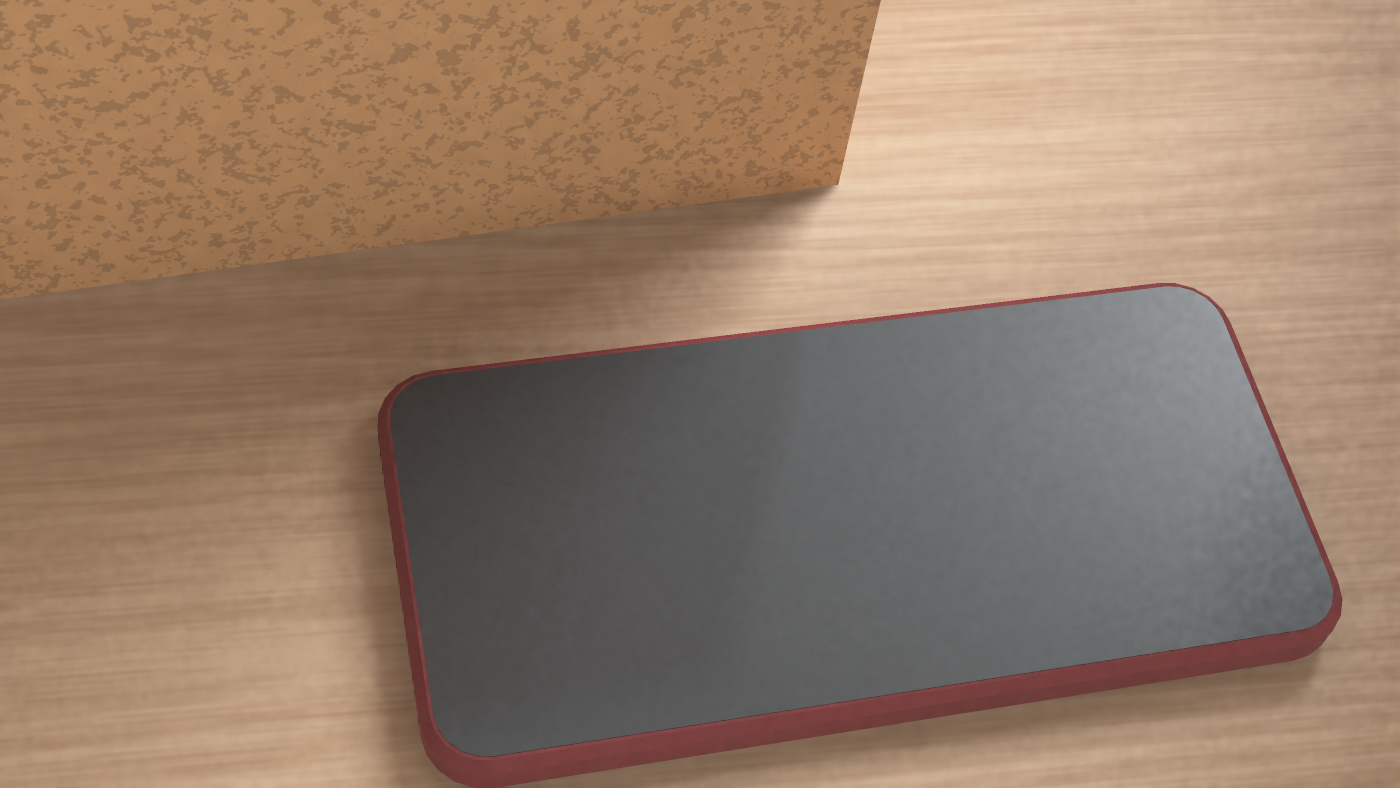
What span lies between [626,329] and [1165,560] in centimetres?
9.4

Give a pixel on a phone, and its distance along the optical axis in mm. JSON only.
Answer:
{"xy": [838, 529], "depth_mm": 309}

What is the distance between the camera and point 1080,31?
0.382 metres

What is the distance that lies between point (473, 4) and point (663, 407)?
6.8 cm

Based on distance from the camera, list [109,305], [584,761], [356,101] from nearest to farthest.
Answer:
[584,761]
[356,101]
[109,305]

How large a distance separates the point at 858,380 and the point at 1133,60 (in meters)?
0.098

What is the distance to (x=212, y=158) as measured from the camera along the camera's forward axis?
312mm

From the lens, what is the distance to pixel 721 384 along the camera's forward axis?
32.2cm

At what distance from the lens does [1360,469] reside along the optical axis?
334 mm

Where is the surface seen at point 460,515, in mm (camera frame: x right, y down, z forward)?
(-36, 18, 305)

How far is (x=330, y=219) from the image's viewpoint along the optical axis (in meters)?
0.332

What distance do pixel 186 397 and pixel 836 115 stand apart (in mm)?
115

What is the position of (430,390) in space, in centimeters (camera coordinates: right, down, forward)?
(-4.2, -0.1, 31.7)

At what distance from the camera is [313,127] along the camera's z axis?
0.312m

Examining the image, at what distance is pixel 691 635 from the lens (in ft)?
0.976

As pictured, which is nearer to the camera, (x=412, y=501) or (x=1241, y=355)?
(x=412, y=501)

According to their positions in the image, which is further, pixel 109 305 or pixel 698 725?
pixel 109 305

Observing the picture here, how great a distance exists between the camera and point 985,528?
31.2cm
